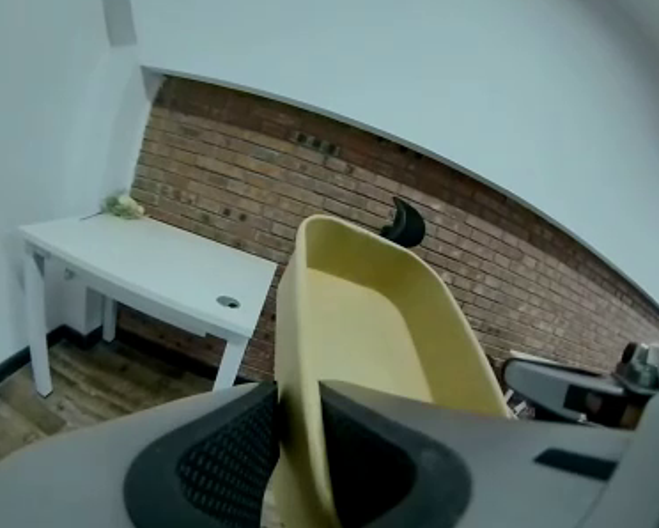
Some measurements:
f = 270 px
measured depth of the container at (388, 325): 0.18 metres
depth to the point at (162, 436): 0.06 metres
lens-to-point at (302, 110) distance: 1.04 metres
